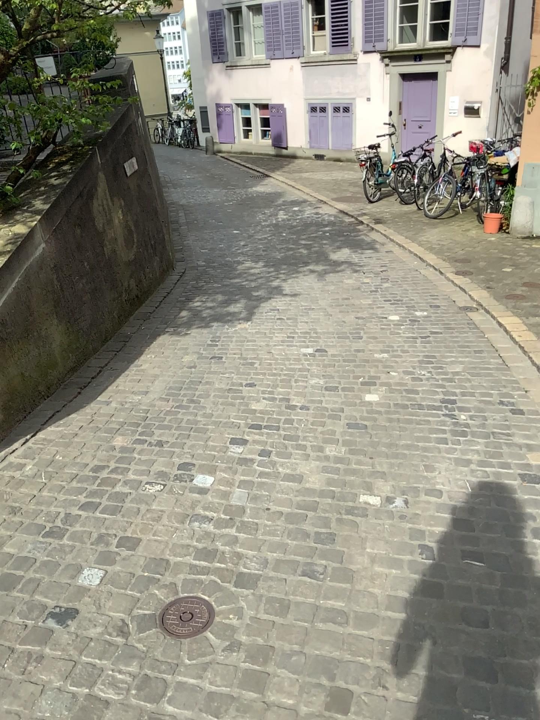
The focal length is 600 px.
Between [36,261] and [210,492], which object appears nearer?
[210,492]

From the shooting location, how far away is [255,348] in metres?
4.48

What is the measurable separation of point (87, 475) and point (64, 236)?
1.99 metres

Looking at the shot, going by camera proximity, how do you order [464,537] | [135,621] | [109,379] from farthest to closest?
[109,379]
[464,537]
[135,621]

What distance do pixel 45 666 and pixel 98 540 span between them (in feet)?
1.96

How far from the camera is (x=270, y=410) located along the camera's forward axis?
3479 mm

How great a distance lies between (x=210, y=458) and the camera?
116 inches

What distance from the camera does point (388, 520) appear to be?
97.9 inches

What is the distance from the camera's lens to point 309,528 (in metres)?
2.44

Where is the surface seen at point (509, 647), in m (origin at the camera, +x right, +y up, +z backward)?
(0.75, -0.92, -1.87)

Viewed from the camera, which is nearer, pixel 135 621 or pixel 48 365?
pixel 135 621

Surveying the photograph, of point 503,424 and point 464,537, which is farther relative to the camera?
point 503,424

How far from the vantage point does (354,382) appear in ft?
12.6

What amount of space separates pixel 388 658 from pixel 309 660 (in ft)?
0.79

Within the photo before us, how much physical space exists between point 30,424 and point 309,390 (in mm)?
1637

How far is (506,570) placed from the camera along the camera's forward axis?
2.19 m

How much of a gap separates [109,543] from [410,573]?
1.16 meters

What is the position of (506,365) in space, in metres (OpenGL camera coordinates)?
(1.66, -0.09, -4.16)

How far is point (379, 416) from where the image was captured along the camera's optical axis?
3.40 metres

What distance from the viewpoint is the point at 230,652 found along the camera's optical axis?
6.08 feet

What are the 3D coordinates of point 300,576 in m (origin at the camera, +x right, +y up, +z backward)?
(0.12, -0.82, -2.17)

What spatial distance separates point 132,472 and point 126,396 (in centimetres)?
93

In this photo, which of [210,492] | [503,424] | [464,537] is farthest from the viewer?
[503,424]
